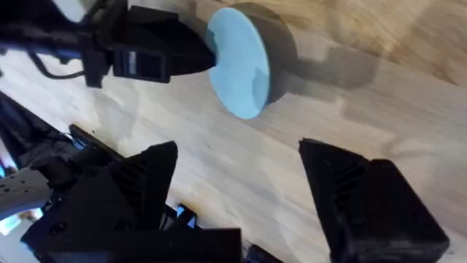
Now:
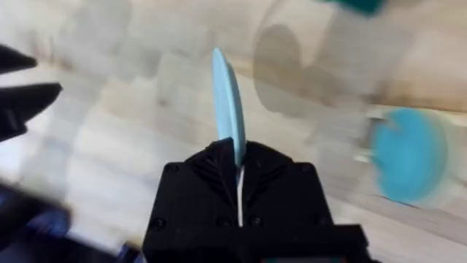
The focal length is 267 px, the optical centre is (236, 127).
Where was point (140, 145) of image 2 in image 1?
[180, 112]
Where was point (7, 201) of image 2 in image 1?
[86, 148]
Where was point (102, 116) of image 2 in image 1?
hidden
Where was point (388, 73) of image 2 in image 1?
out of view
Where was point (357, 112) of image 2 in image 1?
out of view
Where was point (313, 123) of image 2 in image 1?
[413, 108]
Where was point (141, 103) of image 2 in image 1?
hidden
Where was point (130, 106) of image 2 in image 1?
hidden
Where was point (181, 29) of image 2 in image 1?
out of view
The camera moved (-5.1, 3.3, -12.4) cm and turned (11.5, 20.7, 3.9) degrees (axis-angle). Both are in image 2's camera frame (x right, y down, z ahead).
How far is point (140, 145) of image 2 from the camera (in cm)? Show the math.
In image 1: (180, 112)
Lens distortion: small
Without the rotation = (180, 112) rotated by (-11.5, -20.7, -3.9) degrees = (65, 177)
Parallax in x = 65 - 140 = -75 px
Pixels from centre = 65 - 236 = -171 px
Depth = (focal length * move right - pixels from centre * move ahead) / parallax = (267 * (-5.1) - (-171) * (-12.4)) / (-75) = (-1361.7 - 2120.4) / (-75) = -3482.1 / (-75) = 46.4 cm
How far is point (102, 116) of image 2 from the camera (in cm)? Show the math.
In image 1: hidden, so can't triangulate
Estimated depth ≈ 46.0 cm
